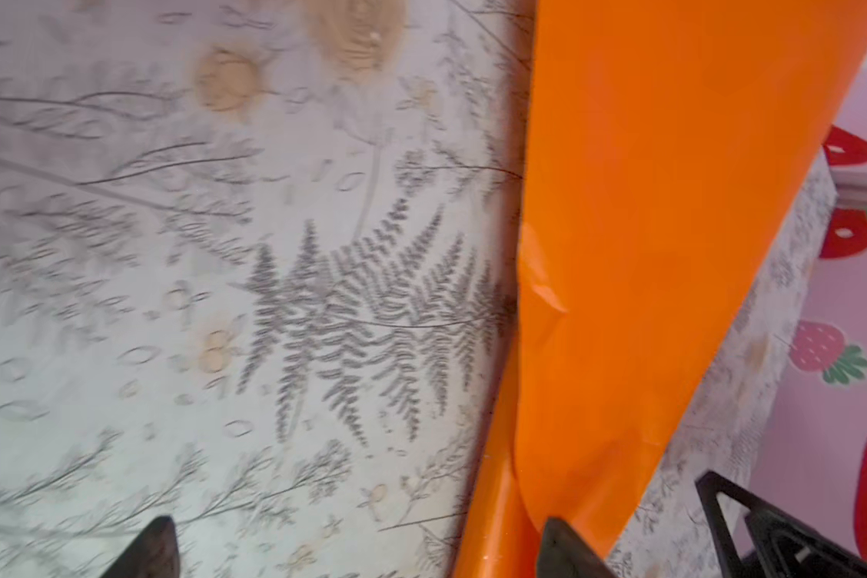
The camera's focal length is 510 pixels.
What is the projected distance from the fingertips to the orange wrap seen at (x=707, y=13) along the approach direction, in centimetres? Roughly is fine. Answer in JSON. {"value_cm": 21}
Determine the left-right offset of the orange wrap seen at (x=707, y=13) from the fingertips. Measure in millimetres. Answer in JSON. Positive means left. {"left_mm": -175}
